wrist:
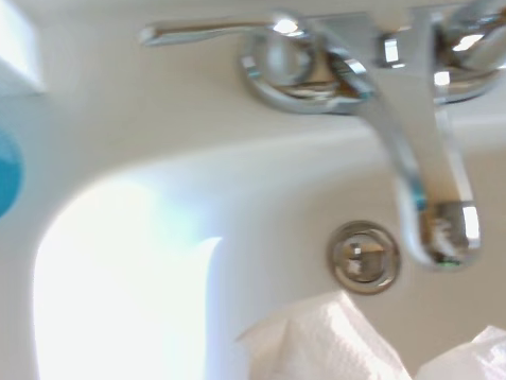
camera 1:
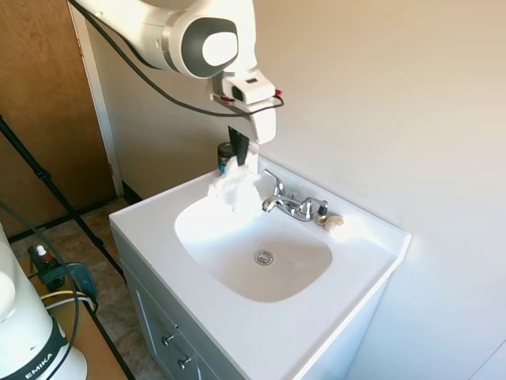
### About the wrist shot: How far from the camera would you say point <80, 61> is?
It's roughly 35.8 centimetres from the lens.

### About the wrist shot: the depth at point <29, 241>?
That's 33.9 centimetres.

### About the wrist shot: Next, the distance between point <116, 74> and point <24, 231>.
Approximately 10.0 centimetres.

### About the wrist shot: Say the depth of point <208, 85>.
That's 35.9 centimetres.

